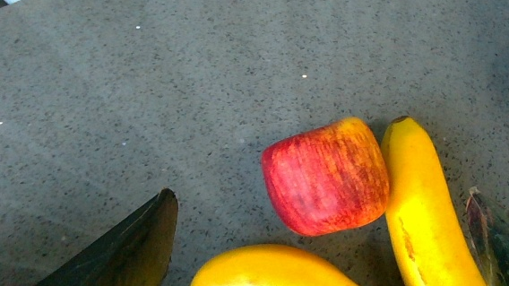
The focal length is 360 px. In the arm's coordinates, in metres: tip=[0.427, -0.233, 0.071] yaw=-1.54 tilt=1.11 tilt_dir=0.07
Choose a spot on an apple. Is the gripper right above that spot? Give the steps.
Apple: at (325, 175)
Spot straight below the gripper: (314, 275)
Error right in the image ≈ 0.007 m
Error up in the image ≈ 0.042 m
Image right, in the arm's axes = (cos(yaw), sin(yaw)) = (cos(-1.54), sin(-1.54)) = (0.031, -1.000)
Image up, in the arm's axes = (-sin(yaw), cos(yaw)) = (1.000, 0.031)
Move = error right * image right + error up * image up = 0.007 * (0.031, -1.000) + 0.042 * (1.000, 0.031) = (0.042, -0.006) m
Goal = tip + move = (0.427, -0.233) + (0.042, -0.006) = (0.469, -0.239) m
Distance to move = sqrt(0.042^2 + (-0.006)^2) = 0.042 m
Lined up (within 0.02 m)? 0.042 >= 0.02, so no
